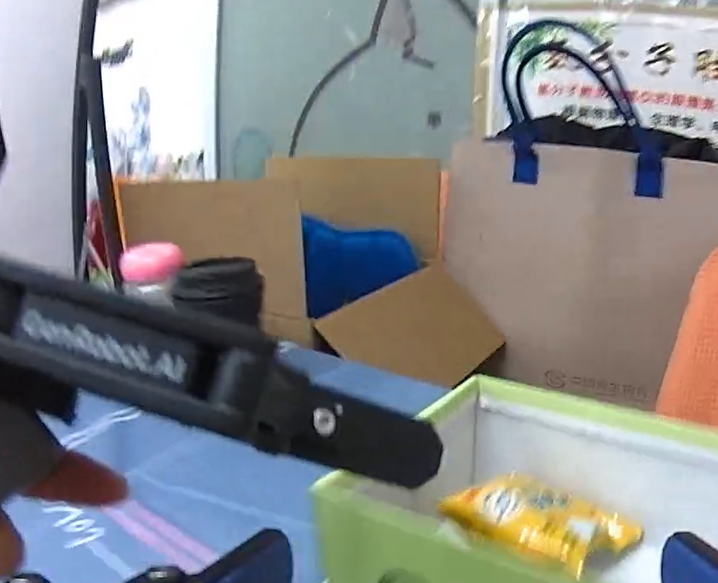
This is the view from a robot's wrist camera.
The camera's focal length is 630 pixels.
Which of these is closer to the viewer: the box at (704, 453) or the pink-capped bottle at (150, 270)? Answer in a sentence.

It's the box.

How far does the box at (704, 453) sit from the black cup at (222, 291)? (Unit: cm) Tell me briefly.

Best guess: 39.3 centimetres.

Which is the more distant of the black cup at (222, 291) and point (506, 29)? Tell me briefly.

Point (506, 29).

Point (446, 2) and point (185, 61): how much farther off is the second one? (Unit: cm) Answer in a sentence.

That's about 57.6 centimetres.

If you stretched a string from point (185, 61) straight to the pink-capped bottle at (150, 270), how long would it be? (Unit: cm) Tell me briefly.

Looks like 139.5 centimetres.

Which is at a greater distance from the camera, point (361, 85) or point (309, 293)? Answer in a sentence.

Point (361, 85) is more distant.

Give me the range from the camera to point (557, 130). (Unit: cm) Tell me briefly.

Depth: 93.3 centimetres.

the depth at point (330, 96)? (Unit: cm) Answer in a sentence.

Its depth is about 146.2 centimetres.

